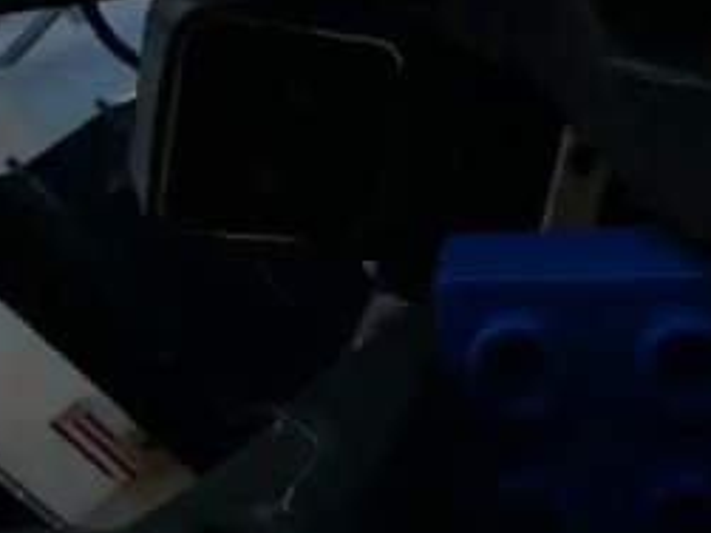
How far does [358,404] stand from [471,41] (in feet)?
0.255

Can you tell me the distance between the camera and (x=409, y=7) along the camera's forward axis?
7.06 inches

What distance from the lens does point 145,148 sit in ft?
0.596

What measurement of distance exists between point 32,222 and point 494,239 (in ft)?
1.949

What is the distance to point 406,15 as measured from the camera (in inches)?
7.00

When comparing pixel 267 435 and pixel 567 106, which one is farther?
pixel 567 106

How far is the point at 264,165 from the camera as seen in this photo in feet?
0.590

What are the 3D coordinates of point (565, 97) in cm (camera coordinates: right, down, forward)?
(2.7, -2.1, 11.3)

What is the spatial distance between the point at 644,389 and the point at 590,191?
79mm

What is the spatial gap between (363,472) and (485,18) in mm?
87

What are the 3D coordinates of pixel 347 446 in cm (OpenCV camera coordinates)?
(0.0, 1.4, 7.3)

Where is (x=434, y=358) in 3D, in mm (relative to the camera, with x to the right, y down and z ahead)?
(8, 9, 92)

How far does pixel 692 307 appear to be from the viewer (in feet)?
0.277

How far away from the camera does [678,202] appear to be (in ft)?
0.291

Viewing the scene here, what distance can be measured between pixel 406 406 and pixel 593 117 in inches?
1.80

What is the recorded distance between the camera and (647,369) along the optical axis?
3.35 inches

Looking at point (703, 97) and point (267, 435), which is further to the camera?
point (703, 97)

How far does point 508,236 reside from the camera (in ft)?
0.333

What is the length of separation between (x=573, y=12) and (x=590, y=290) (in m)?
0.049

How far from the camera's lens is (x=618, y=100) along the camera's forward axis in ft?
0.339
